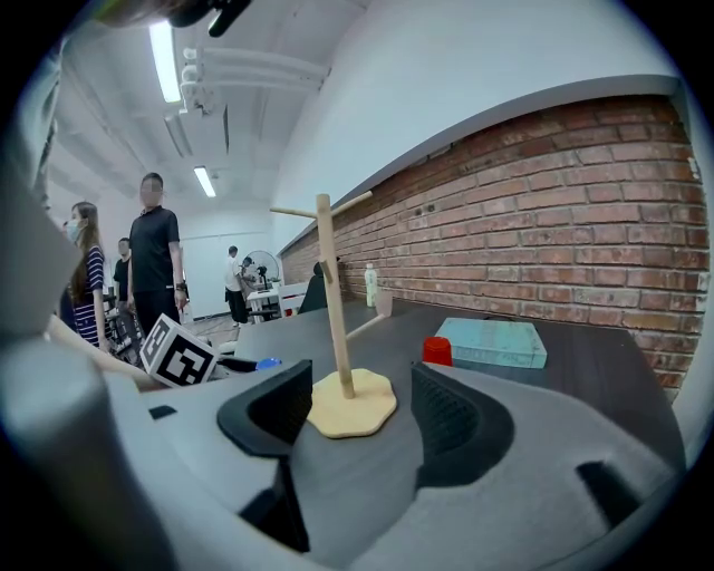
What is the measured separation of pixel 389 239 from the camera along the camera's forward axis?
37.20 inches

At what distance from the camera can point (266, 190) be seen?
3767mm

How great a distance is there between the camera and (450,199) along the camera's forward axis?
61.1 cm

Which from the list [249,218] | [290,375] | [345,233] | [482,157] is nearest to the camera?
[290,375]

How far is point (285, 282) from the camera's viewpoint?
4.39 meters

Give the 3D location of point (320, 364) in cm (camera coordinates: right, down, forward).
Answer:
(-9.6, 21.0, 38.5)

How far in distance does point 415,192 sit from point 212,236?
503.2 centimetres

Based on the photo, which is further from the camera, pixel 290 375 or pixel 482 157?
pixel 482 157

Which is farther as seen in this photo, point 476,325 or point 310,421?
point 476,325

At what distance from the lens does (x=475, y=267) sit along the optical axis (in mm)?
574

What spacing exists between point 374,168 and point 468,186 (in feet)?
1.51

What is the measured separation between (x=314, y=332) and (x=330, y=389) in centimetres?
33.2

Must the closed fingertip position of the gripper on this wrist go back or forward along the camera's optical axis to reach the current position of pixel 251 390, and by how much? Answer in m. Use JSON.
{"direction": "back", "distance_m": 0.055}

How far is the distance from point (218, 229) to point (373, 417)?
17.348ft

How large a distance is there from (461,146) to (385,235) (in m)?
0.60

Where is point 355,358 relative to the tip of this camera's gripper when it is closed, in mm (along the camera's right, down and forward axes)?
(-4, 146, 293)

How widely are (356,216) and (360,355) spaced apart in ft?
3.33

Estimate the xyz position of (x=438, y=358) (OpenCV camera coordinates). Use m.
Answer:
(0.141, 0.141, 0.266)

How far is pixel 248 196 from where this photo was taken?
3.88 meters

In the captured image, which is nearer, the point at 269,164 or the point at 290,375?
the point at 290,375

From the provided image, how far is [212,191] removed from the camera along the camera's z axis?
276.5 centimetres

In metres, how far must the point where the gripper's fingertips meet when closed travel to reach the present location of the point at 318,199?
0.21

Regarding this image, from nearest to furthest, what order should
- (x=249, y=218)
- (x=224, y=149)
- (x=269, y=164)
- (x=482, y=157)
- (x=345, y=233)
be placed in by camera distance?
(x=482, y=157) → (x=345, y=233) → (x=224, y=149) → (x=269, y=164) → (x=249, y=218)

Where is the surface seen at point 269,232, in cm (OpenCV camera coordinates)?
(-252.4, -132.0, 428.6)

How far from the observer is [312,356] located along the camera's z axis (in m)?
0.43

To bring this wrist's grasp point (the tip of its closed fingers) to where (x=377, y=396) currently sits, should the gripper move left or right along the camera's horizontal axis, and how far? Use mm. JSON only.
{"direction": "right", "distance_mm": 37}

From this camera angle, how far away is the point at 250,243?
404.8 centimetres
